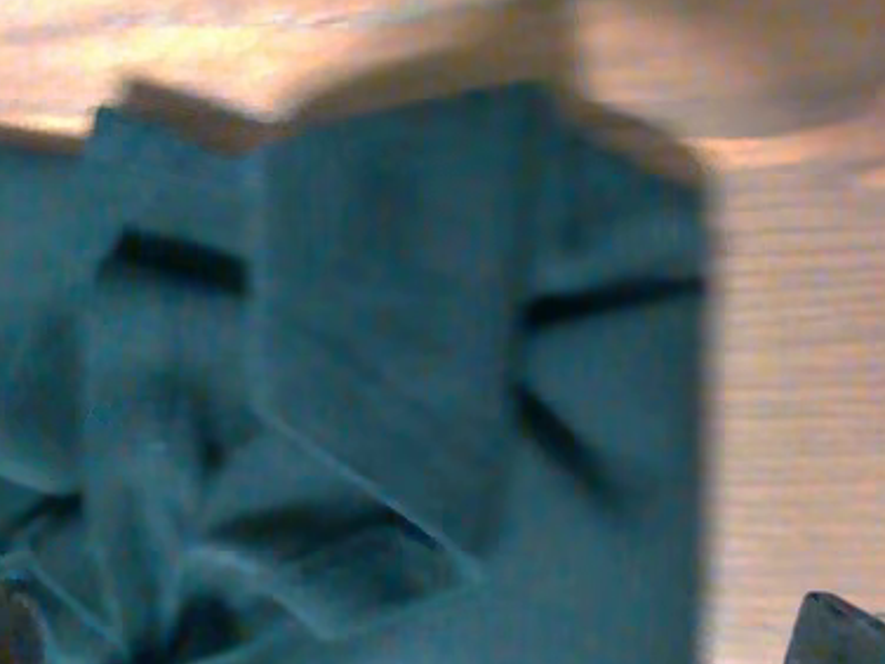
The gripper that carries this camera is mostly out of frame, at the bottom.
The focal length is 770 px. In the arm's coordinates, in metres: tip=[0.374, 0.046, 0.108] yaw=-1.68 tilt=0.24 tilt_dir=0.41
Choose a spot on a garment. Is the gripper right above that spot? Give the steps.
Garment: pixel (264, 394)
Going straight down, the gripper lands at: (465, 425)
Gap right in the image ≈ -0.048 m
Gap up in the image ≈ 0.008 m
Image right, in the arm's axes = (cos(yaw), sin(yaw)) = (cos(-1.68), sin(-1.68)) = (-0.109, -0.994)
Image up, in the arm's axes = (-sin(yaw), cos(yaw)) = (0.994, -0.109)
Move = gap right × image right + gap up × image up = -0.048 × (-0.109, -0.994) + 0.008 × (0.994, -0.109) = (0.013, 0.047) m
Goal = tip + move = (0.374, 0.046) + (0.013, 0.047) = (0.387, 0.093) m
Length of the move = √(0.013² + 0.047²) = 0.049 m
Lined up (within 0.02 m)? 0.049 ≥ 0.02, so no
